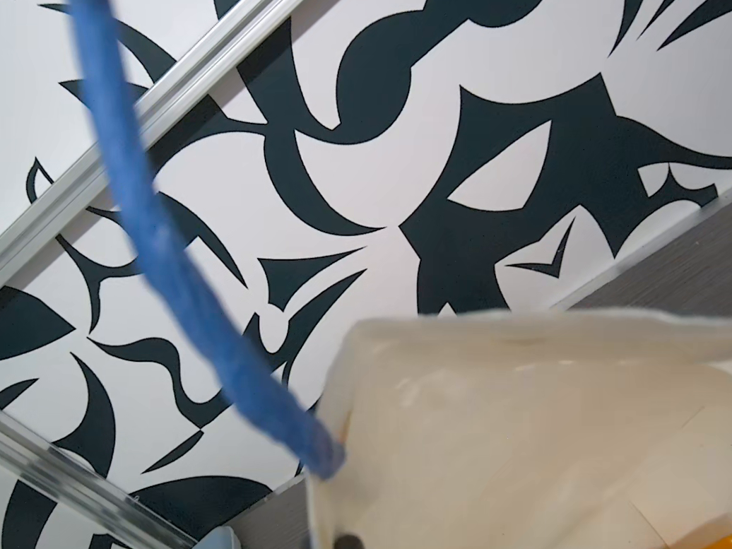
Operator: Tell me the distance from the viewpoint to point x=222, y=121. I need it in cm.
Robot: 40.5 cm or so.
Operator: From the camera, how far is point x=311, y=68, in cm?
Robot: The camera is 40.8 cm from point x=311, y=68.
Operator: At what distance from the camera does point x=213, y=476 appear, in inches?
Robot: Somewhere near 22.2 in.
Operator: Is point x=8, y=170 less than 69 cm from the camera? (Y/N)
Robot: Y
